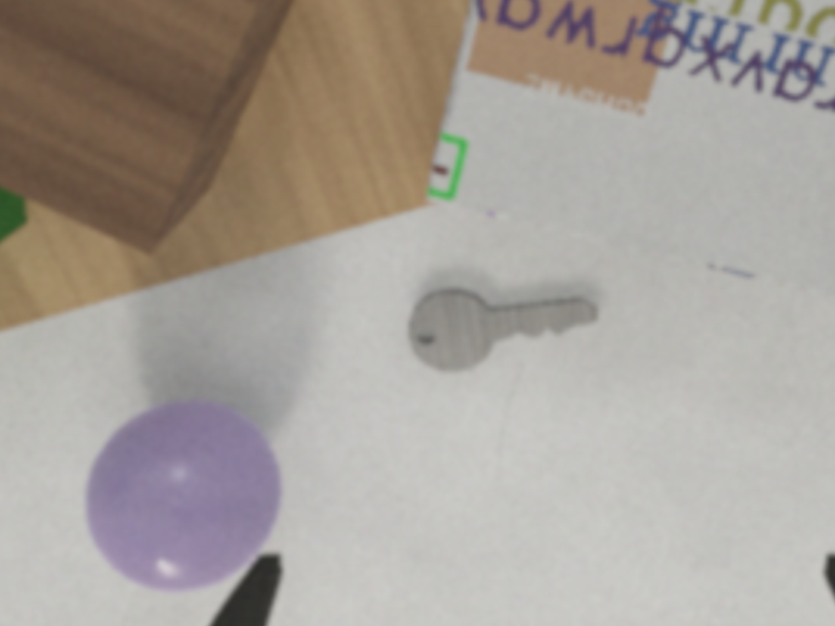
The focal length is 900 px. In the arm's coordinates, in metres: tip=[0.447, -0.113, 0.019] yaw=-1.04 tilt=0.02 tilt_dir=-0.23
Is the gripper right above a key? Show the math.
Key: pixel (484, 325)
Where the gripper would land: (531, 375)
Error right in the picture: about -0.010 m
Error up in the picture: about 0.014 m
Picture right, in the arm's axes = (cos(yaw), sin(yaw)) = (cos(-1.04), sin(-1.04)) = (0.506, -0.862)
Picture up, in the arm's axes = (-sin(yaw), cos(yaw)) = (0.862, 0.506)
Move = error right * picture right + error up * picture up = -0.010 * (0.506, -0.862) + 0.014 * (0.862, 0.506) = (0.007, 0.016) m
New position = tip + move = (0.447, -0.113) + (0.007, 0.016) = (0.454, -0.097) m
Length of the move = sqrt(0.007^2 + 0.016^2) = 0.017 m
Lined up (within 0.02 m)? 0.017 < 0.02, so yes
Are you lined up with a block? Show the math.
Block: pixel (45, 26)
Where the gripper would land: (531, 375)
Error right in the picture: about -0.077 m
Error up in the picture: about 0.081 m
Picture right, in the arm's axes = (cos(yaw), sin(yaw)) = (cos(-1.04), sin(-1.04)) = (0.506, -0.862)
Picture up, in the arm's axes = (-sin(yaw), cos(yaw)) = (0.862, 0.506)
Move = error right * picture right + error up * picture up = -0.077 * (0.506, -0.862) + 0.081 * (0.862, 0.506) = (0.031, 0.107) m
New position = tip + move = (0.447, -0.113) + (0.031, 0.107) = (0.478, -0.006) m
Length of the move = sqrt(0.031^2 + 0.107^2) = 0.111 m
Lined up (within 0.02 m)? 0.111 >= 0.02, so no
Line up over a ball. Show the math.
Ball: pixel (182, 496)
Where the gripper would land: (531, 375)
Error right in the picture: about -0.069 m
Error up in the picture: about -0.006 m
Picture right, in the arm's axes = (cos(yaw), sin(yaw)) = (cos(-1.04), sin(-1.04)) = (0.506, -0.862)
Picture up, in the arm's axes = (-sin(yaw), cos(yaw)) = (0.862, 0.506)
Move = error right * picture right + error up * picture up = -0.069 * (0.506, -0.862) + (-0.006) * (0.862, 0.506) = (-0.040, 0.056) m
New position = tip + move = (0.447, -0.113) + (-0.040, 0.056) = (0.407, -0.057) m
Length of the move = sqrt((-0.040)^2 + 0.056^2) = 0.069 m
Lined up before moving (within 0.02 m)? 0.069 >= 0.02, so no
